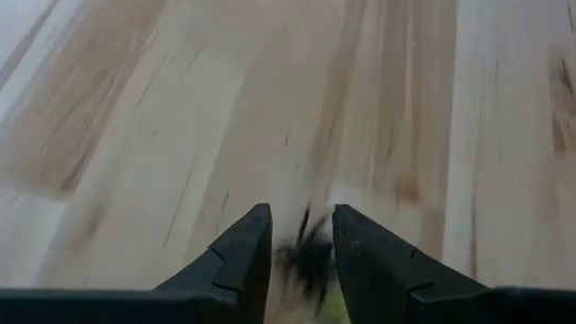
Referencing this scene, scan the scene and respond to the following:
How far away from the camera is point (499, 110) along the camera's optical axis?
0.153 m

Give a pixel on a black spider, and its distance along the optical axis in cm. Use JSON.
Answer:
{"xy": [304, 257], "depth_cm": 12.1}

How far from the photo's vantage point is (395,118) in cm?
14.6

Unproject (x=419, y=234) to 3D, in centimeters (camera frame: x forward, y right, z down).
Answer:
(12.9, 4.8, 2.7)

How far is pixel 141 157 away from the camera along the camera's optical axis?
127 mm

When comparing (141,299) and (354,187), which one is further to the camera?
(354,187)

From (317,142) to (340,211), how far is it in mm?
42

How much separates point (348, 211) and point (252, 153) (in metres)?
0.048

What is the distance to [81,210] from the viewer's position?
118 millimetres

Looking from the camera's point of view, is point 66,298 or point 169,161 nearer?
point 66,298

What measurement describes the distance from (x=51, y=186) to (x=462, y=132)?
160mm

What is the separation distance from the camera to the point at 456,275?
0.066m

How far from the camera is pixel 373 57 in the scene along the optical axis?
0.156 metres

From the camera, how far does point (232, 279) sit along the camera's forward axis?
0.061 meters

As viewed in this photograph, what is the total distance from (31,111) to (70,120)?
0.015 metres

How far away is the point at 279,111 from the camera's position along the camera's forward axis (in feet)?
0.461

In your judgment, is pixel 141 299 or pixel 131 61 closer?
pixel 141 299

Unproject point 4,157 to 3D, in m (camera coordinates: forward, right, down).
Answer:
(0.121, -0.102, -0.002)
